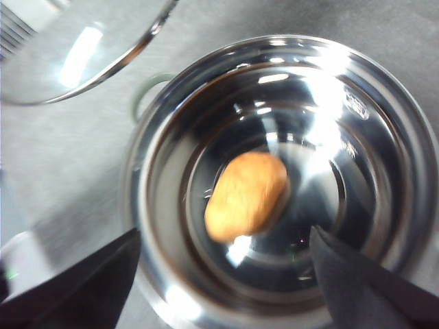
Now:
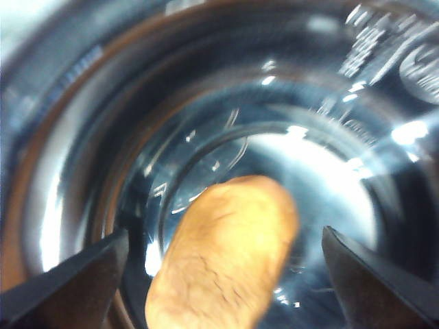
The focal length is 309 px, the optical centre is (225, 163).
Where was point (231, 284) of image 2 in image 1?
[246, 193]
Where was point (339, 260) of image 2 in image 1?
on the gripper
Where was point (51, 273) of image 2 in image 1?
on the gripper
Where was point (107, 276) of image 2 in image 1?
on the gripper
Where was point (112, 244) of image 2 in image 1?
on the gripper
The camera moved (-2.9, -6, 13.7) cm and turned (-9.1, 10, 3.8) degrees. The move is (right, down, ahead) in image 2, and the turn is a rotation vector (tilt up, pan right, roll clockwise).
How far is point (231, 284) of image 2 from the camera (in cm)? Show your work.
In image 1: (246, 193)
Lens distortion: small
With the camera's turn undone = (246, 193) rotated by (9.1, -10, -3.8) degrees = (192, 144)
Shift in y = 144 - 284 = -140 px
Pixels from centre = 144 - 163 = -19 px
Depth = (focal length · move down - pixels from centre · move ahead) / shift = (309 · (-6) - (-19) · 13.7) / (-140) = (-1854 - (-260.3)) / (-140) = -1593.7 / (-140) = 11.4 cm
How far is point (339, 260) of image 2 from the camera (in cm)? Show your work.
In image 1: it moves with the camera, so can't triangulate
Depth by eye ≈ 11.0 cm
